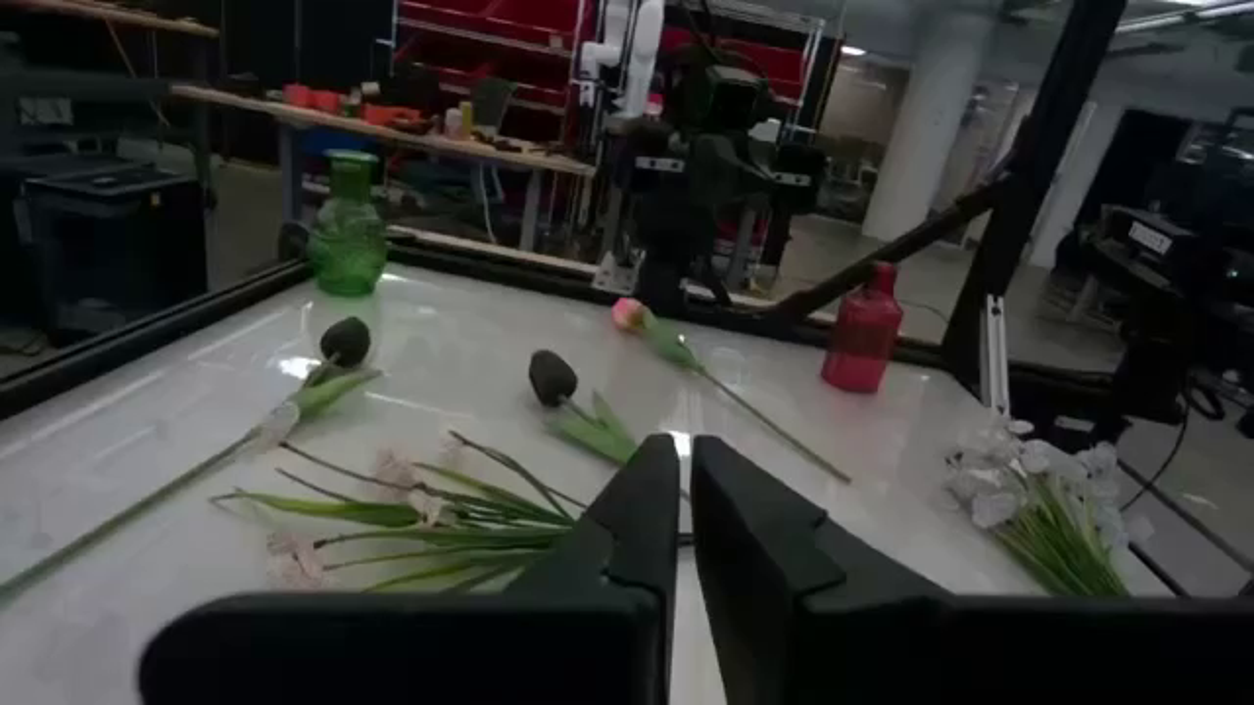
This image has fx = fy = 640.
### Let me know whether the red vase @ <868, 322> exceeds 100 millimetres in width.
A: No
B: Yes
A

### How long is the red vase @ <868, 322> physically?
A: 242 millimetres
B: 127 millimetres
B

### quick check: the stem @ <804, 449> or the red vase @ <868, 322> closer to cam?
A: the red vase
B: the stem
B

